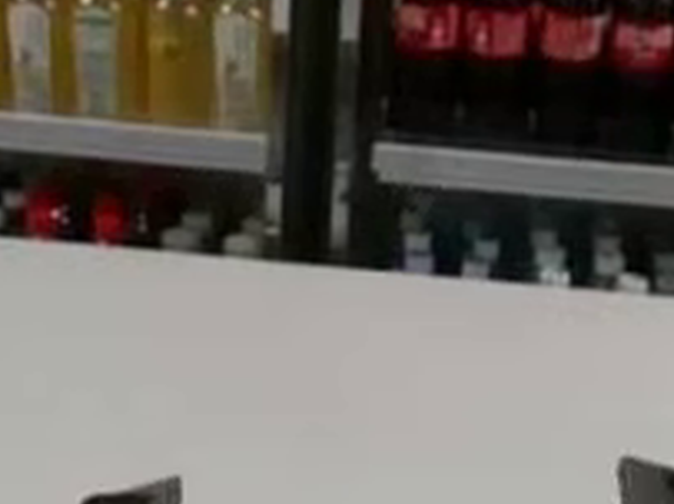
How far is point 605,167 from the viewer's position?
3.547 feet

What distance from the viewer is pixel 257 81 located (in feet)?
3.678

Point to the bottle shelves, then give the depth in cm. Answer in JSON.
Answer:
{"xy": [403, 1], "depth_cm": 107.3}

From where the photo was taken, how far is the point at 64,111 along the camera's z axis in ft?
3.820

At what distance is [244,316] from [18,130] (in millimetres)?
657

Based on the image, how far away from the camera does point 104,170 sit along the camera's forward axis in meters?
1.330

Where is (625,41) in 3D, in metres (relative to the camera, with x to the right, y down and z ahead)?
(0.282, -0.205, 1.064)

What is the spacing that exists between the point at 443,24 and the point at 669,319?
0.557 metres

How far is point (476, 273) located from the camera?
1221 millimetres

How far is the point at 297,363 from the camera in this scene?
0.529 meters

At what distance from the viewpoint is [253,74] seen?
3.672 ft

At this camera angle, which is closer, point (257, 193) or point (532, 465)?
point (532, 465)

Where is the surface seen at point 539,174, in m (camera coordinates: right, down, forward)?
(0.203, -0.078, 1.092)

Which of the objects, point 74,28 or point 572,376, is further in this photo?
point 74,28

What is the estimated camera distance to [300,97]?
1.017 m

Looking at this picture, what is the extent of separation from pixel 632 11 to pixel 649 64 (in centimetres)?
5.4

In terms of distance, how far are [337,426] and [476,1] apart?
2.271 ft

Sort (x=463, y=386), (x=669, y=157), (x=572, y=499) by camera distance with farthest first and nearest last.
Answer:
(x=669, y=157)
(x=463, y=386)
(x=572, y=499)
